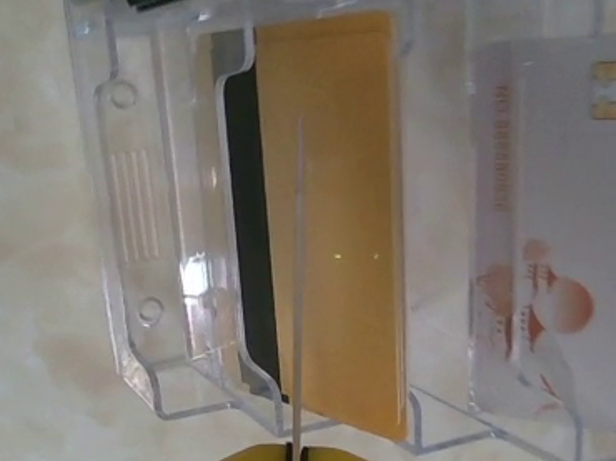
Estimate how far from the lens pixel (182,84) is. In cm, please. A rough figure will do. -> Roughly 18 cm.
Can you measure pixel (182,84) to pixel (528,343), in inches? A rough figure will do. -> My estimate is 4 in.
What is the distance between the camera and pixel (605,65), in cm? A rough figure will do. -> Roughly 13 cm from the viewpoint.
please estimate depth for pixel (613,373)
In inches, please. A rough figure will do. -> Depth: 5 in.
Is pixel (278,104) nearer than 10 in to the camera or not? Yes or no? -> yes
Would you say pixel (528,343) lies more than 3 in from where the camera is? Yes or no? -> yes
